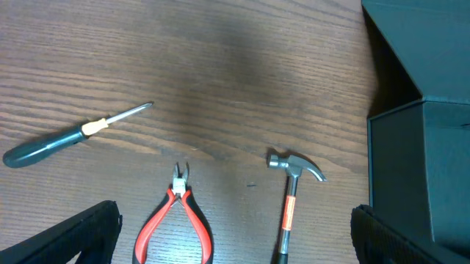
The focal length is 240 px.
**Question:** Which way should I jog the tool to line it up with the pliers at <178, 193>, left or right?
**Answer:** Left, judging by the image.

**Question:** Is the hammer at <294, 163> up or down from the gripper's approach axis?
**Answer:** It's down in the gripper's frame.

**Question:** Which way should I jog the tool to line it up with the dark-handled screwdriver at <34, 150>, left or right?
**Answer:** Left, judging by the image.

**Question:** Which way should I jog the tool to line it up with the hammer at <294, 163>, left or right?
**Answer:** Right, judging by the image.

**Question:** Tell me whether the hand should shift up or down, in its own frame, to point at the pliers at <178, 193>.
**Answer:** Go down.

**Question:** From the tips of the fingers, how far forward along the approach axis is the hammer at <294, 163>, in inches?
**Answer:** 6.0 inches from the fingertips.

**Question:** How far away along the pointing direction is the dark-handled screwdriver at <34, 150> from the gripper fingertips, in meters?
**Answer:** Roughly 0.130 meters.

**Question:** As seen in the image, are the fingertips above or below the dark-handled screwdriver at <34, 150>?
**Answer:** In the image, the fingertips are below the dark-handled screwdriver at <34, 150>.

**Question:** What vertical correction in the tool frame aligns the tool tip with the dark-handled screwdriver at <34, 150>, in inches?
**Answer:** It's 1.8 inches down in the gripper's frame.

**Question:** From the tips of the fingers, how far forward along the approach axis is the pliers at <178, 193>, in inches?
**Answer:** Roughly 5.0 inches.

